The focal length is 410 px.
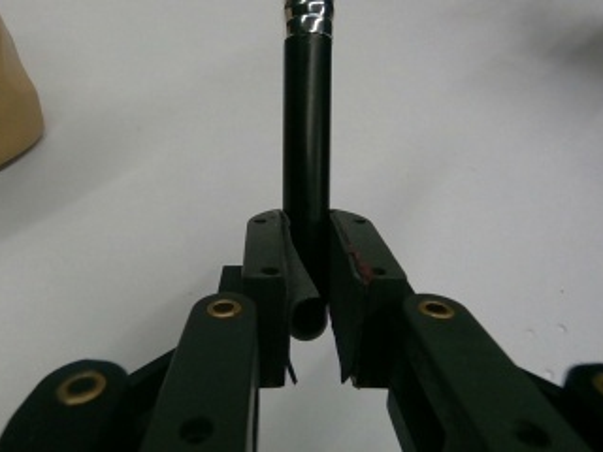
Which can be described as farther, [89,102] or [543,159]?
[543,159]

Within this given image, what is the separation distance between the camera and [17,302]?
132 millimetres

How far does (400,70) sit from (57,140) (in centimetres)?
19.8

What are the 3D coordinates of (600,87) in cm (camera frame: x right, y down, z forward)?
(19.8, -9.2, 28.9)

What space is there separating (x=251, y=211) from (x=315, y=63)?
96 mm

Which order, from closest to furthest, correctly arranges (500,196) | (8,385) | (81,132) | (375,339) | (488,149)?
(375,339), (8,385), (81,132), (500,196), (488,149)

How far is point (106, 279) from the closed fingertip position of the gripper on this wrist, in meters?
0.077

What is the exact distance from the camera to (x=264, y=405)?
0.425 ft

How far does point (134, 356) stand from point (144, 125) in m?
0.113

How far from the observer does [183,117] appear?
0.200 m

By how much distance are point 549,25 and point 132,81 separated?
1.040 feet

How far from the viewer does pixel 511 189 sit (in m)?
0.213

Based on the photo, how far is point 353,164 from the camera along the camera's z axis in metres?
0.202

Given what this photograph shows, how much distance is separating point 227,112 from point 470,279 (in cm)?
13.9

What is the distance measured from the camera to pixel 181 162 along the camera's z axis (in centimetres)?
18.2

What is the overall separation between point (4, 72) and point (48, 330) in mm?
97

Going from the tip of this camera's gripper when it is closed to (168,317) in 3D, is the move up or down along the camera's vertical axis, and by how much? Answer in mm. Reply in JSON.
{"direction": "down", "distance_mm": 24}

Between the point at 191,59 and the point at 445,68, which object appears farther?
the point at 445,68

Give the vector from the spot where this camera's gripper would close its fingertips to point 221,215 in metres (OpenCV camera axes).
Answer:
(-0.033, -0.012, 0.055)

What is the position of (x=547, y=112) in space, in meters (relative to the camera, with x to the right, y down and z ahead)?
(0.148, -0.069, 0.260)

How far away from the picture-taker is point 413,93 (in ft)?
0.807

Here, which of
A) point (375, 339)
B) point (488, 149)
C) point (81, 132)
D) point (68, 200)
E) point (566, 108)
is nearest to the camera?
point (375, 339)

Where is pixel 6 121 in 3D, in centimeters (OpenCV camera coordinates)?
(-11.6, -4.1, 15.0)

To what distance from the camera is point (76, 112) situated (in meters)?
0.189

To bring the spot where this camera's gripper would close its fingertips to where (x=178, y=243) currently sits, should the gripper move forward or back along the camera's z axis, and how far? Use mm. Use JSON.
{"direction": "forward", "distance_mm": 44}

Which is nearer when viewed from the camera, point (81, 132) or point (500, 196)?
point (81, 132)

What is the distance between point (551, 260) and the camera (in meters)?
0.190
